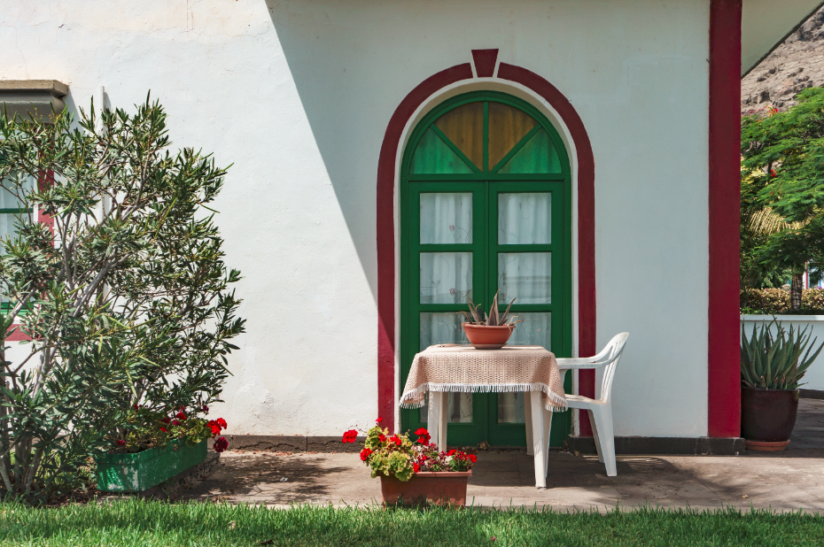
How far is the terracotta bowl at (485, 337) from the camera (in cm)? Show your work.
Edge pixels: (462, 325), (515, 328)
Physical size: about 37.2 cm
Size in pixels = sqrt((515 - 462)^2 + (328 - 325)^2) = 53 px
Focal length: about 640 px
Depth = focal length * physical size / size in pixels = 640 * 37.2 / 53 = 449.2 cm
